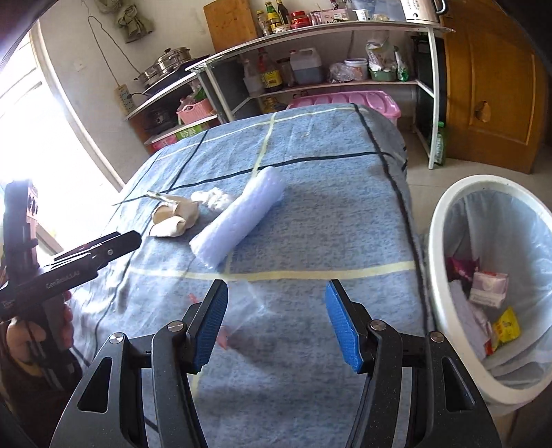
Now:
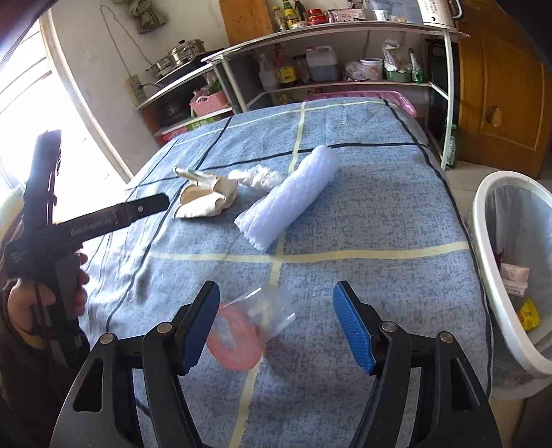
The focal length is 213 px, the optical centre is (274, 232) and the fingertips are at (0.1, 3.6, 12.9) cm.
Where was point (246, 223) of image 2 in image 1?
[196, 246]
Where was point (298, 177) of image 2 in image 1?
[241, 201]
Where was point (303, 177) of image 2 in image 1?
[246, 202]
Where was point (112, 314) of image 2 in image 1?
[99, 322]
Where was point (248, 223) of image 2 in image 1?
[197, 246]
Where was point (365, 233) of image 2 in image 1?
[301, 254]
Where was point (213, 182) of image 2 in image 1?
[174, 207]
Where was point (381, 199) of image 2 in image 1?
[323, 218]
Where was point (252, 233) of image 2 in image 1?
[200, 254]
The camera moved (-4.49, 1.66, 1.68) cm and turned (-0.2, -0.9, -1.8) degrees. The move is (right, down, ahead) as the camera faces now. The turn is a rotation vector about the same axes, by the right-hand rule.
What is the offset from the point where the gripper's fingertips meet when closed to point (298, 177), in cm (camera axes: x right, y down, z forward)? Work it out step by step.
Same point in image 1: (241, 201)
Lens distortion: small
Corrected for the turn = (241, 201) rotated by (0.2, 0.9, 1.8) degrees = (245, 199)
Parallax in x = 245 − 298 = -53 px
Pixels from centre = 245 − 274 = -29 px
Depth = (focal length × move right − pixels from centre × move ahead) / parallax = (213 × (-4.49) − (-29) × 1.68) / (-53) = (-956.37 − (-48.72)) / (-53) = -907.65 / (-53) = 17.1 cm
Right of the camera = (x − centre x) × depth / focal length = (298 − 274) × 17.1 / 213 = 1.9 cm
Down from the camera = (y − centre y) × depth / focal length = (177 − 232) × 17.1 / 213 = -4.4 cm
Offset = (right, down, depth) − fingertips = (1.9, -4.4, 17.1) − (0.1, 3.6, 12.9) = (1.8, -8.0, 4.2) cm
Between the fingers? no
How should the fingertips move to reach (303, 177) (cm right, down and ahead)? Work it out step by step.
Same point in image 1: (246, 202)
Lens distortion: small
Corrected for the turn = (246, 202) rotated by (0.2, 0.9, 1.8) degrees = (250, 200)
Parallax in x = 250 − 303 = -53 px
Pixels from centre = 250 − 274 = -24 px
Depth = (focal length × move right − pixels from centre × move ahead) / parallax = (213 × (-4.49) − (-24) × 1.68) / (-53) = (-956.37 − (-40.32)) / (-53) = -916.05 / (-53) = 17.3 cm
Right of the camera = (x − centre x) × depth / focal length = (303 − 274) × 17.3 / 213 = 2.4 cm
Down from the camera = (y − centre y) × depth / focal length = (177 − 232) × 17.3 / 213 = -4.5 cm
Offset = (right, down, depth) − fingertips = (2.4, -4.5, 17.3) − (0.1, 3.6, 12.9) = (2.3, -8.1, 4.4) cm
Between the fingers? no
